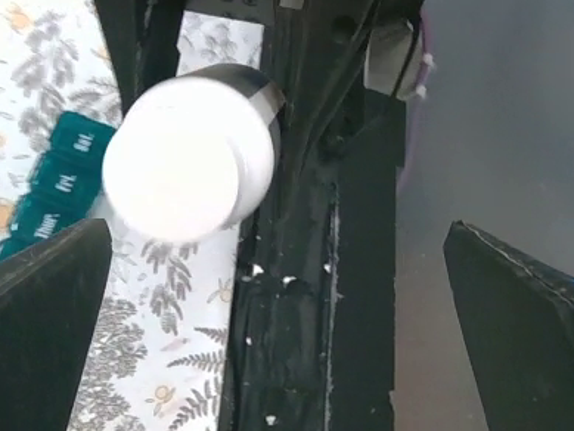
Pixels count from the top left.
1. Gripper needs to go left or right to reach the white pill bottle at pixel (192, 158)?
Left.
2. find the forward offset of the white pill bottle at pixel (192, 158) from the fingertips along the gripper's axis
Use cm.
2 cm.
